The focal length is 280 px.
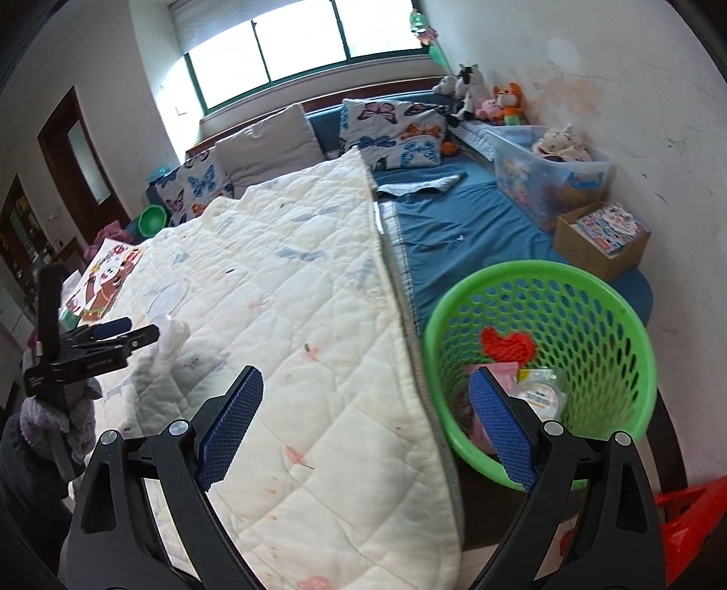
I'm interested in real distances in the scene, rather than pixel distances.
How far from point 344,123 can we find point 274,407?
5.092ft

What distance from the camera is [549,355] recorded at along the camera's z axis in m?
0.37

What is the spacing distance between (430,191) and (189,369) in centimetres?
103.4

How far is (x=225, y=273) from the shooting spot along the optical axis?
380 mm

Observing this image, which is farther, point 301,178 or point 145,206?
point 145,206

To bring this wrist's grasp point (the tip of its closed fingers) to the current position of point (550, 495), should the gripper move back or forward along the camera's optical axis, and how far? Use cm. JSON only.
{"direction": "back", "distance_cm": 8.8}

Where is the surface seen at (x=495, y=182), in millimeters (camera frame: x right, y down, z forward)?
(546, -464, 1028)

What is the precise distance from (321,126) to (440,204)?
94.8 cm

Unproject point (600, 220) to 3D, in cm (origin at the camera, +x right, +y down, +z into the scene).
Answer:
(70.3, -21.7, 59.9)

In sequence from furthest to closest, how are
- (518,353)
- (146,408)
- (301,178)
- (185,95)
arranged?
1. (185,95)
2. (301,178)
3. (518,353)
4. (146,408)

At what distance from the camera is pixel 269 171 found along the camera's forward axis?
4.720 feet

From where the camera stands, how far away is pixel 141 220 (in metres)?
1.50

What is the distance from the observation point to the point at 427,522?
13.0 cm

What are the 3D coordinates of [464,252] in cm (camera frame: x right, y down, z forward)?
(28.4, -11.7, 76.5)

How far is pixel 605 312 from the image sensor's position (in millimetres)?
255

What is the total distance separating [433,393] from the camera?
225 millimetres

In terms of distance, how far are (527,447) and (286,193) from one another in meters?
0.57

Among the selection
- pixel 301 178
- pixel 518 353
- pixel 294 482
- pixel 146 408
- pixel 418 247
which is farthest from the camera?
pixel 418 247

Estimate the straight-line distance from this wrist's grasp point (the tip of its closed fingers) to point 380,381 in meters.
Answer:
0.09

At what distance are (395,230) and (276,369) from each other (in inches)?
29.22

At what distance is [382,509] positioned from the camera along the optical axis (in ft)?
0.47

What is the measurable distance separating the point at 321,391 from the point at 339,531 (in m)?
0.12

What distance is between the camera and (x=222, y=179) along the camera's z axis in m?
1.48

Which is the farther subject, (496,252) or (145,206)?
(145,206)

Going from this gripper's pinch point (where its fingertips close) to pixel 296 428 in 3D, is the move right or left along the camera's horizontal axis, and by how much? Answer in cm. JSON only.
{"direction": "left", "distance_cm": 5.5}

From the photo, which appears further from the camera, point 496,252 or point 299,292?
point 496,252

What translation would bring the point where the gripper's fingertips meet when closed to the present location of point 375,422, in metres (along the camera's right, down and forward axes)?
(0.007, 0.059, 0.061)
